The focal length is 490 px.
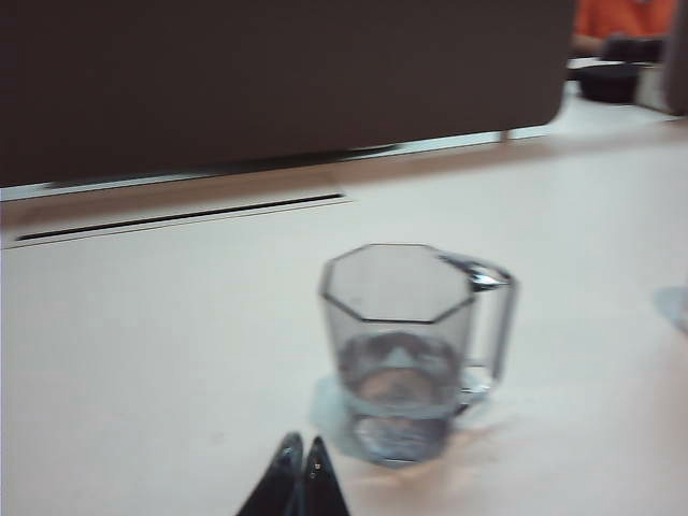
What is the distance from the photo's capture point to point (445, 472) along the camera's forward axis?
27.0 centimetres

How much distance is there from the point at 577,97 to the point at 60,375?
111.2 centimetres

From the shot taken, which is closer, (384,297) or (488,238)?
(384,297)

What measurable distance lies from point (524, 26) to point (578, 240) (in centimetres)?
37.8

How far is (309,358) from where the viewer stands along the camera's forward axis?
0.355 meters

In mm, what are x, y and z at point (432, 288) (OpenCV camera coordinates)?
(47, 17, 285)

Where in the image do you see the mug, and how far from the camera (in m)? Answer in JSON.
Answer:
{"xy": [414, 349], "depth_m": 0.227}

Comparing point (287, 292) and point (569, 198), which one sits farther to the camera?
point (569, 198)

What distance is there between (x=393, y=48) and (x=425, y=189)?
20.3cm

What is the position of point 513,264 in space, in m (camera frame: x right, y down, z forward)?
(0.151, 0.005, 0.462)

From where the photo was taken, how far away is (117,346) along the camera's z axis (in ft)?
1.229

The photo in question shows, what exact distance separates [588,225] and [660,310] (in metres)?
0.160

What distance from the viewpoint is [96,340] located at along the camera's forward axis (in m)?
0.382

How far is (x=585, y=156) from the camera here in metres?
0.732

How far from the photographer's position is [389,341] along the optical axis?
22.4 centimetres

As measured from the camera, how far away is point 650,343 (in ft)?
1.176

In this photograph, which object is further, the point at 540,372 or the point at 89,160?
the point at 89,160

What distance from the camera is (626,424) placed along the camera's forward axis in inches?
11.62
